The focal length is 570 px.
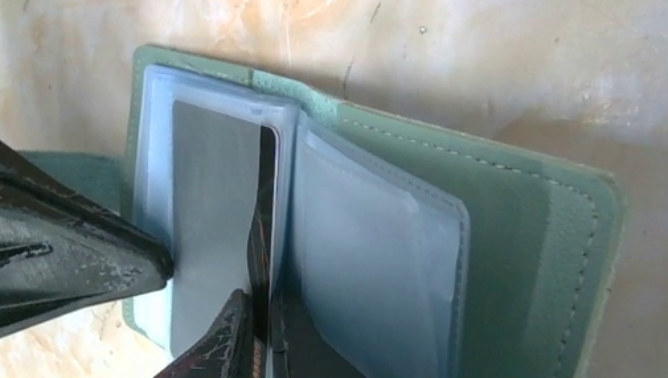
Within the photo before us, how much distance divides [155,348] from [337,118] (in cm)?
12.3

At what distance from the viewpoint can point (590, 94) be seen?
11.3cm

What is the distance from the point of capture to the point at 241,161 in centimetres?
15.3

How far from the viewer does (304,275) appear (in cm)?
13.9

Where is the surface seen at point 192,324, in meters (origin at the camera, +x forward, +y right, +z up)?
(0.176, -0.045, -0.043)

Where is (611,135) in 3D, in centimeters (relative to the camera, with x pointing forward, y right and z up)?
(11.2, 5.2, 1.0)

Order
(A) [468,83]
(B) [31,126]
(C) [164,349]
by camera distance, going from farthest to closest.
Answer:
(B) [31,126]
(C) [164,349]
(A) [468,83]

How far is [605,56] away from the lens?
111 mm

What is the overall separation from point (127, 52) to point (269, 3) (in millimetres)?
66

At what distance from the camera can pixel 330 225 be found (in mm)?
134

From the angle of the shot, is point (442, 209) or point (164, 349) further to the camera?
point (164, 349)

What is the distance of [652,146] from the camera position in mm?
108

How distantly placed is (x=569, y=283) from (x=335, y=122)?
0.062 meters

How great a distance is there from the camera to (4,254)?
0.162 meters

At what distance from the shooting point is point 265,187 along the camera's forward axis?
0.478 ft

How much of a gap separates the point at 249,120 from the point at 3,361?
24.6 cm

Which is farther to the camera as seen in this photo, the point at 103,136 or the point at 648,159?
the point at 103,136

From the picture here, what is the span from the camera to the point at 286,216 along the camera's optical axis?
143mm

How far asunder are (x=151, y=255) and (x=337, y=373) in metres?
0.101

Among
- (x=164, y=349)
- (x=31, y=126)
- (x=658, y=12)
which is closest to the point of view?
(x=658, y=12)

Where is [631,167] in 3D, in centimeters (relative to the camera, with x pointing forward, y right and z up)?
(11.1, 5.5, 0.4)

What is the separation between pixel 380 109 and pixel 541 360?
0.216 ft

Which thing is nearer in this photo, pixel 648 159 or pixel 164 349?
pixel 648 159
